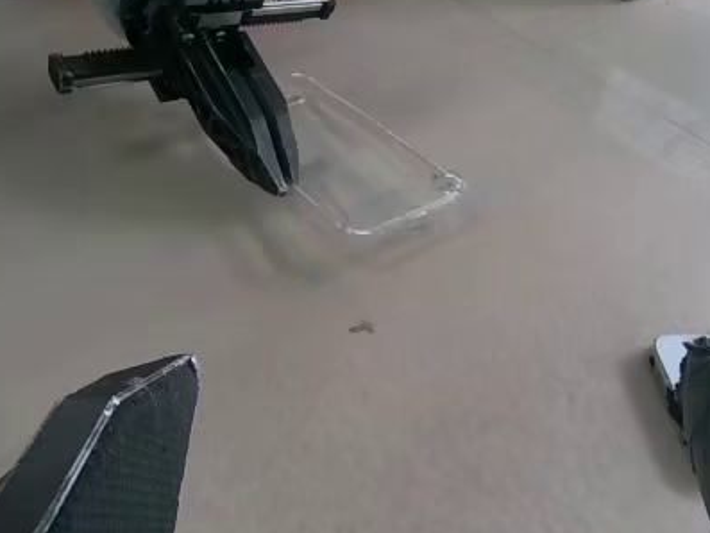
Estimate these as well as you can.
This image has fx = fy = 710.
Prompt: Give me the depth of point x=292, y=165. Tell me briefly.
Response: In this image, the depth of point x=292, y=165 is roughly 29.1cm.

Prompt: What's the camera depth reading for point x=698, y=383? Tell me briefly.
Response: From the viewpoint of this photo, point x=698, y=383 is 9.3cm away.

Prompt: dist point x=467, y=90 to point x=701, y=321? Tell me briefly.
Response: Point x=467, y=90 and point x=701, y=321 sit about 17.1cm from each other.

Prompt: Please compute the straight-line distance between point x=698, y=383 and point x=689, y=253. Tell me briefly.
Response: The distance from point x=698, y=383 to point x=689, y=253 is 21.3cm.

